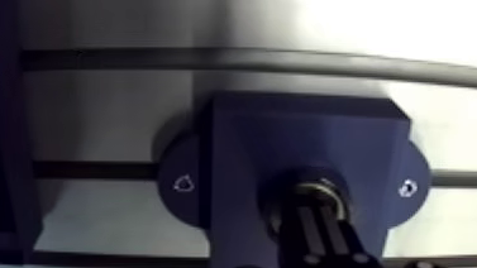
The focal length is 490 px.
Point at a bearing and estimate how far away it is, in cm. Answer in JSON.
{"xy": [308, 180], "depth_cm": 17.8}
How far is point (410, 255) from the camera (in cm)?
23.2
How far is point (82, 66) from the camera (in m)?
0.19
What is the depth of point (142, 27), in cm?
17.8
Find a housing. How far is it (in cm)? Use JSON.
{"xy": [251, 139], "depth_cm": 17.5}
